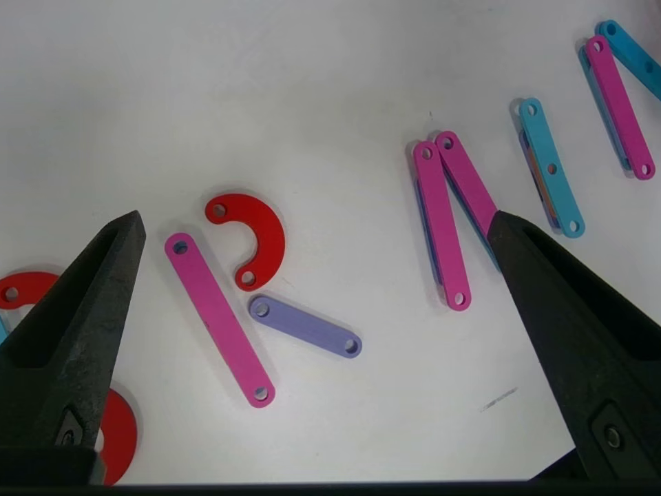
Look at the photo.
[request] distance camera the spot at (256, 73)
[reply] Looks like 309 mm.
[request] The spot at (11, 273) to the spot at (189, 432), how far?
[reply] It's about 155 mm.
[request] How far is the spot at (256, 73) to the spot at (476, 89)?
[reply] I'd say 177 mm.
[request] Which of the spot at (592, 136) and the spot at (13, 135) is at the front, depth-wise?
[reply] It's the spot at (13, 135).
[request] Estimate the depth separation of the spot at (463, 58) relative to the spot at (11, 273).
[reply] It's 104 mm farther away.
